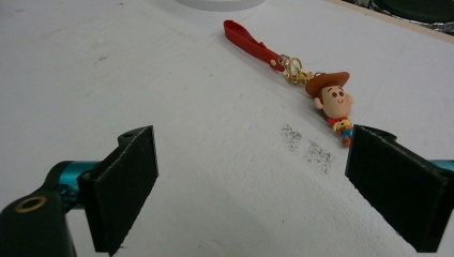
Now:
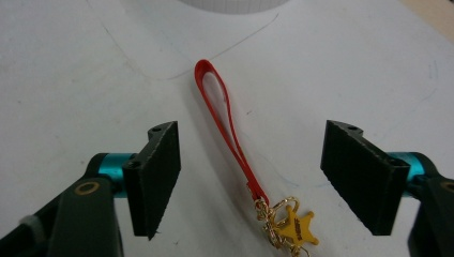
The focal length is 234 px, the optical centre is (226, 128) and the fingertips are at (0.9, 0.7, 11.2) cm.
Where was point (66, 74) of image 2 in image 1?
[145, 41]
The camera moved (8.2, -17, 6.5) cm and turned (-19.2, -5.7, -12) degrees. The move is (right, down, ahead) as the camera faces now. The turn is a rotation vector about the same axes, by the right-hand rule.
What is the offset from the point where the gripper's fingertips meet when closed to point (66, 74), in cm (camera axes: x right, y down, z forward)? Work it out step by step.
Same point in image 1: (145, 41)
Lens distortion: small
Without the rotation = (145, 41) rotated by (19.2, 5.7, 12) degrees = (188, -78)
Disparity in y = -78 - 74 = -152 px
Pixels from centre = -78 - 128 = -206 px
Depth = (focal length * move down - pixels from centre * move ahead) / disparity = (234 * (-17) - (-206) * 6.5) / (-152) = (-3978 - (-1339)) / (-152) = -2639 / (-152) = 17.4 cm
Right of the camera = (x - centre x) * depth / focal length = (66 - 226) * 17.4 / 234 = -11.9 cm
Down from the camera = (y - centre y) * depth / focal length = (74 - 128) * 17.4 / 234 = -4.0 cm
From the fingertips = (right, down, depth) - fingertips = (-11.9, -4.0, 17.4) - (0.9, 0.7, 11.2) = (-12.8, -4.7, 6.2) cm
Between the fingers? no
